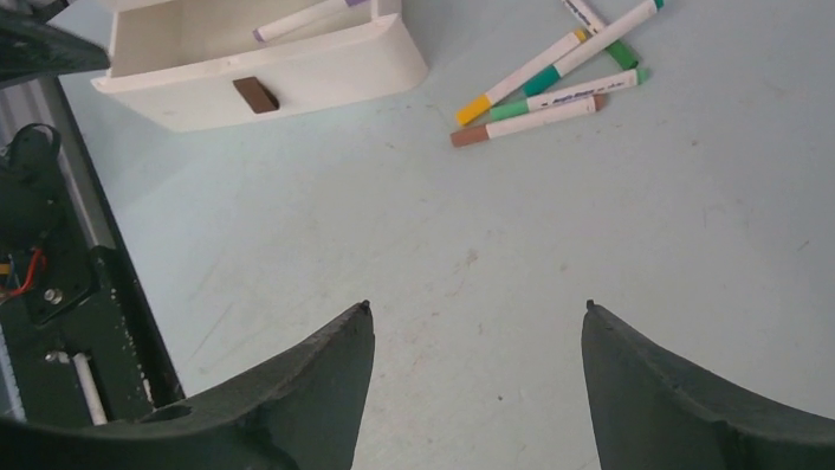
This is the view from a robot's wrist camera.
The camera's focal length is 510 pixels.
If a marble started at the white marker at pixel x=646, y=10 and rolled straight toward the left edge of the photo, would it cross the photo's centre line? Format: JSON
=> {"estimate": "yes"}
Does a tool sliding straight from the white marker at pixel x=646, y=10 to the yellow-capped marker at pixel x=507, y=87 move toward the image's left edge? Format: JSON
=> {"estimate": "yes"}
